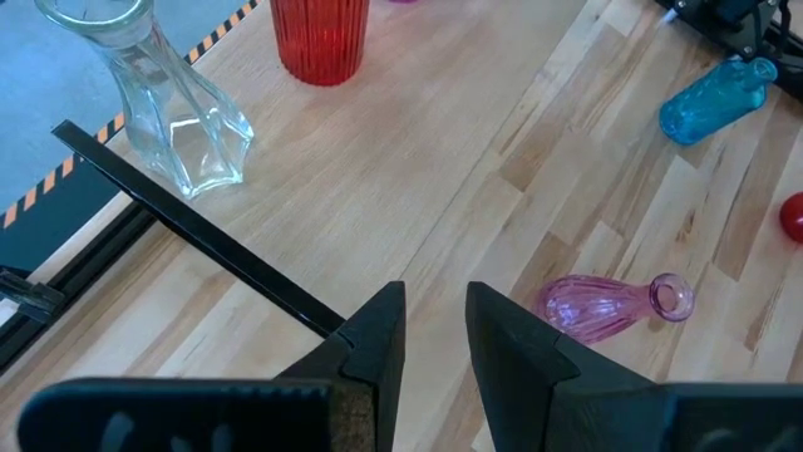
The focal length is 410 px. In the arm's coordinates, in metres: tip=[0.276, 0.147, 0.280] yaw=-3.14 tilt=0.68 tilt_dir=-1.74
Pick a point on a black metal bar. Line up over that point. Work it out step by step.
Black metal bar: at (185, 221)
Spot straight below the gripper: (373, 345)
Offset right in the picture ≈ -0.113 m
Offset up in the picture ≈ 0.054 m
Picture right, in the arm's axes = (cos(yaw), sin(yaw)) = (cos(-3.14), sin(-3.14)) = (-1.000, -0.002)
Picture up, in the arm's axes = (-sin(yaw), cos(yaw)) = (0.002, -1.000)
Move = offset right × picture right + offset up × picture up = -0.113 × (-1.000, -0.002) + 0.054 × (0.002, -1.000) = (0.113, -0.054) m
Target = tip + move = (0.276, 0.147) + (0.113, -0.054) = (0.389, 0.093) m
Distance to move = √(0.113² + (-0.054)²) = 0.125 m
Lined up before moving (within 0.02 m)? 0.125 ≥ 0.02, so no
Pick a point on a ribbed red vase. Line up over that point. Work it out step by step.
Ribbed red vase: at (319, 25)
Spot straight below the gripper: (373, 345)
Offset right in the picture ≈ -0.050 m
Offset up in the picture ≈ 0.171 m
Picture right, in the arm's axes = (cos(yaw), sin(yaw)) = (cos(-3.14), sin(-3.14)) = (-1.000, -0.002)
Picture up, in the arm's axes = (-sin(yaw), cos(yaw)) = (0.002, -1.000)
Move = offset right × picture right + offset up × picture up = -0.050 × (-1.000, -0.002) + 0.171 × (0.002, -1.000) = (0.050, -0.171) m
Target = tip + move = (0.276, 0.147) + (0.050, -0.171) = (0.326, -0.024) m
Distance to move = √(0.050² + (-0.171)²) = 0.178 m
Lined up before moving (within 0.02 m)? 0.178 ≥ 0.02, so no
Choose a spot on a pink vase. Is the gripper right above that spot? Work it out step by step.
Pink vase: at (590, 305)
Spot straight below the gripper: (373, 345)
Offset right in the picture ≈ 0.187 m
Offset up in the picture ≈ 0.032 m
Picture right, in the arm's axes = (cos(yaw), sin(yaw)) = (cos(-3.14), sin(-3.14)) = (-1.000, -0.002)
Picture up, in the arm's axes = (-sin(yaw), cos(yaw)) = (0.002, -1.000)
Move = offset right × picture right + offset up × picture up = 0.187 × (-1.000, -0.002) + 0.032 × (0.002, -1.000) = (-0.187, -0.032) m
Target = tip + move = (0.276, 0.147) + (-0.187, -0.032) = (0.089, 0.115) m
Distance to move = √((-0.187)² + (-0.032)²) = 0.190 m
Lined up (within 0.02 m)? 0.190 ≥ 0.02, so no
